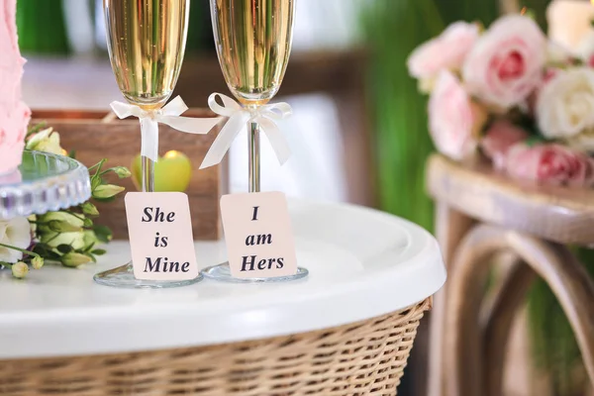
the pink rose at (x=506, y=62) range from camera - 129.0 cm
the glass stem at (x=253, y=156) range from camera - 87.7 cm
the paper tag at (x=258, y=235) range from camera - 86.0 cm
the white ribbon bow at (x=162, y=118) range from camera - 87.6 cm
